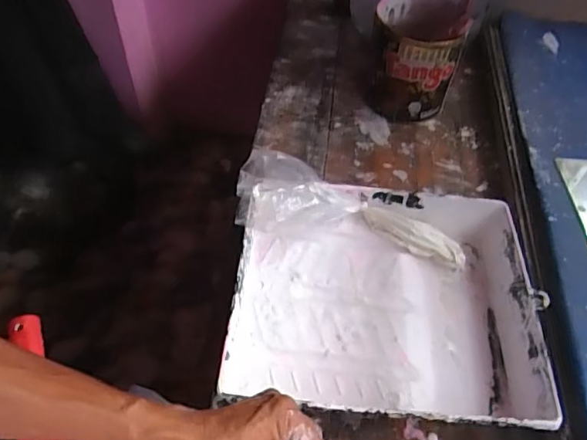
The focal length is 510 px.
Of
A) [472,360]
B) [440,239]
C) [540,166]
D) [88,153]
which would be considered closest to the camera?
[472,360]

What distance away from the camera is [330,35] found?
3.391ft

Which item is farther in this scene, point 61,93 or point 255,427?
point 61,93

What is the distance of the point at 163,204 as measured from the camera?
167.4 cm

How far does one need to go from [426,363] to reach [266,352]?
7.24 inches

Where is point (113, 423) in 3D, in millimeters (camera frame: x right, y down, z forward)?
(-117, 132, 336)

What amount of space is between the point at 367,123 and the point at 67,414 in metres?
0.68

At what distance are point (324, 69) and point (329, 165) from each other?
250 mm

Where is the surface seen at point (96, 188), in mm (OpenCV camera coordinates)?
(-629, -101, 1645)

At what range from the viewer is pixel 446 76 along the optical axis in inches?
32.00

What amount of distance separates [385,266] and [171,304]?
100.0cm

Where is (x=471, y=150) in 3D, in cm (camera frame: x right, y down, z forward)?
(30.1, -11.8, 84.2)

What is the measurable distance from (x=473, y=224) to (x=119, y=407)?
1.707 ft

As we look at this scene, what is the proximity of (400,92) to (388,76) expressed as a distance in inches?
1.59

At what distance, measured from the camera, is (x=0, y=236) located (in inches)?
47.82

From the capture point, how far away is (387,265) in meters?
0.65

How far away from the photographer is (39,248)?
61.13 inches

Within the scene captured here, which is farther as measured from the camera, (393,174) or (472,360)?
(393,174)

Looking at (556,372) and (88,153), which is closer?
(556,372)

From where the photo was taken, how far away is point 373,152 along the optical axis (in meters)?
0.83

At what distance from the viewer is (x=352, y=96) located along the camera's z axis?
0.89 metres

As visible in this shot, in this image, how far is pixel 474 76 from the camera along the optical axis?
3.198 feet

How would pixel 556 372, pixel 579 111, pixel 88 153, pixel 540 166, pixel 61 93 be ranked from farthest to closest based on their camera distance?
pixel 88 153 → pixel 61 93 → pixel 579 111 → pixel 540 166 → pixel 556 372
